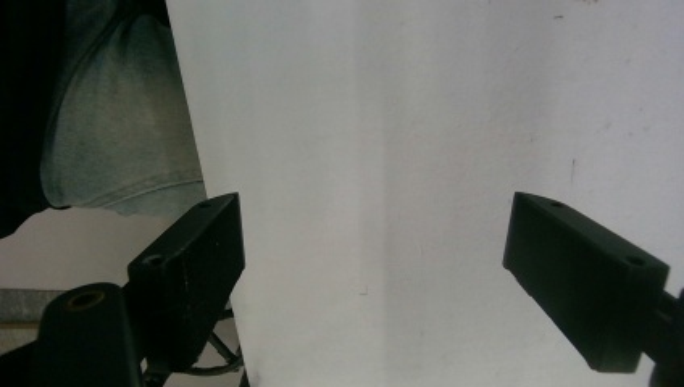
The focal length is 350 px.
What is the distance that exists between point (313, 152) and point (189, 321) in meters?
0.161

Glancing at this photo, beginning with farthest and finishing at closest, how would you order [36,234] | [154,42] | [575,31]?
[36,234] > [154,42] > [575,31]

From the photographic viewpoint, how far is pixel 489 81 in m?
0.204

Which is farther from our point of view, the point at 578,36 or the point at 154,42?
the point at 154,42

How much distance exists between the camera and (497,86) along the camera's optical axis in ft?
0.671

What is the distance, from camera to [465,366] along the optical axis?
25.6cm

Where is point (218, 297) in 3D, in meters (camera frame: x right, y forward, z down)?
(-0.030, 0.084, 0.025)

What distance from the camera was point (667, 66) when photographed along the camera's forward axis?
0.195 m

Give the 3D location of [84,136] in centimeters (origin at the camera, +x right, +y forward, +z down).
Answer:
(-23.5, 31.9, -5.2)

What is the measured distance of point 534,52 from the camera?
0.198 meters

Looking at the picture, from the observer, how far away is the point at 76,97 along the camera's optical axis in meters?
0.314

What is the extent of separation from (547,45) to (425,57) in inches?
2.70

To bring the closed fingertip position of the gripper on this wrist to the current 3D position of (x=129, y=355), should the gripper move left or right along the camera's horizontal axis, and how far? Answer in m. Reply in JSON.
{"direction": "left", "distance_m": 0.040}

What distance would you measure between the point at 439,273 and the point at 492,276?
3.6cm

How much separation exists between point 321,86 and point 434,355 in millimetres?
205

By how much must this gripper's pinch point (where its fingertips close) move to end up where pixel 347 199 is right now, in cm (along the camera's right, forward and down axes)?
(-0.5, 11.6, -0.3)

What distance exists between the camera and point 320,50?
0.206 meters

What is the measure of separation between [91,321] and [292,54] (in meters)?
0.183

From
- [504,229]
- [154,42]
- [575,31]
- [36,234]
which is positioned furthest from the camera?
[36,234]

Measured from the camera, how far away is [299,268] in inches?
9.62

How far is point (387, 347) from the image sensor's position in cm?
25.6

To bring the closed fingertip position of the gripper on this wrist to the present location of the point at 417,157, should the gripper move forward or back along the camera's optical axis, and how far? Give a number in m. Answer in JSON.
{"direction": "forward", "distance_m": 0.106}

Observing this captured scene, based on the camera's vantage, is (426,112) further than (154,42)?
No

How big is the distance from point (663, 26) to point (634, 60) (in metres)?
0.020

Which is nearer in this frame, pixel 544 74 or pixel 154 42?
pixel 544 74

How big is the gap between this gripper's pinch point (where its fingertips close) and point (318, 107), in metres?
0.120

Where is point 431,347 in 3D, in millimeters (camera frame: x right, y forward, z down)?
(65, 254, 112)
